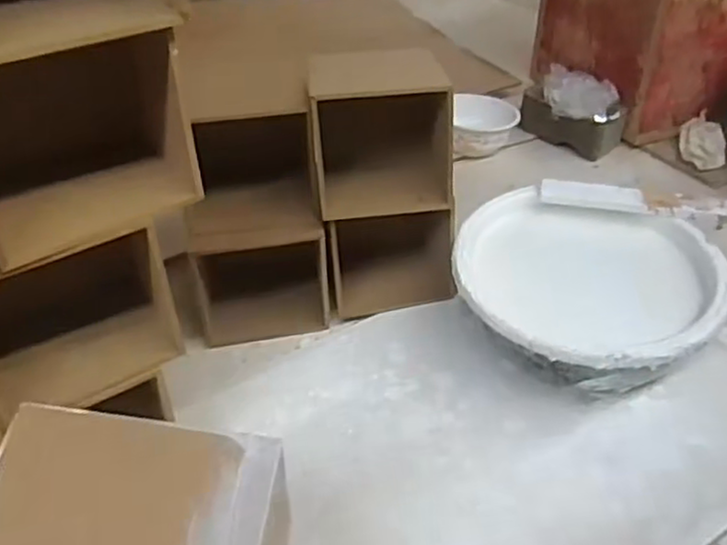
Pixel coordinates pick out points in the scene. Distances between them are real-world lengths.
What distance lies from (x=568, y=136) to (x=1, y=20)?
0.703m

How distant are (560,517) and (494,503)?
0.045 metres

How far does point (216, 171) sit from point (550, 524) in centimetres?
35.7

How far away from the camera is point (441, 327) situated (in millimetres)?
634

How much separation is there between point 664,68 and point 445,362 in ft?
1.665

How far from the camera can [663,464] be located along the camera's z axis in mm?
521

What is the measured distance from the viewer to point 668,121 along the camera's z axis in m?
0.881

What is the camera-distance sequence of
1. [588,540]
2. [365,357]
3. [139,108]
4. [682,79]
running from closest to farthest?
[139,108] → [588,540] → [365,357] → [682,79]

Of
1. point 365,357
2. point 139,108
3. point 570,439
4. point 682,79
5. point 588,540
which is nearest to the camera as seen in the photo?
point 139,108

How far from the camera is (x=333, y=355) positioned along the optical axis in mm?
611

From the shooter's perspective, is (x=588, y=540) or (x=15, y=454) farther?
(x=588, y=540)

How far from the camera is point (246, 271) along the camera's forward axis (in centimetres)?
66.8

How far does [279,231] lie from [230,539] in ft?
1.106

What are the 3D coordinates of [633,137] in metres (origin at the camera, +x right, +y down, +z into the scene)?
(0.360, -0.182, 0.881)

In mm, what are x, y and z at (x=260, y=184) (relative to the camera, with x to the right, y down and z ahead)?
(-86, -76, 571)

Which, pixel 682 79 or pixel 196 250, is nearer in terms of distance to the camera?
pixel 196 250

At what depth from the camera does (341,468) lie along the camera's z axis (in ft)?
1.711

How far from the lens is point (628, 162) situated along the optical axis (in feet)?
2.756

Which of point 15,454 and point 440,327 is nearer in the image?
point 15,454

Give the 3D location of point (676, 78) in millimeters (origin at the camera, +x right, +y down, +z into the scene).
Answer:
(401, -249, 832)

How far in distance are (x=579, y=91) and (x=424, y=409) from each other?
494 millimetres

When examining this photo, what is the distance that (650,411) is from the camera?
0.555 metres

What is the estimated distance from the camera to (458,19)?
149.5 centimetres
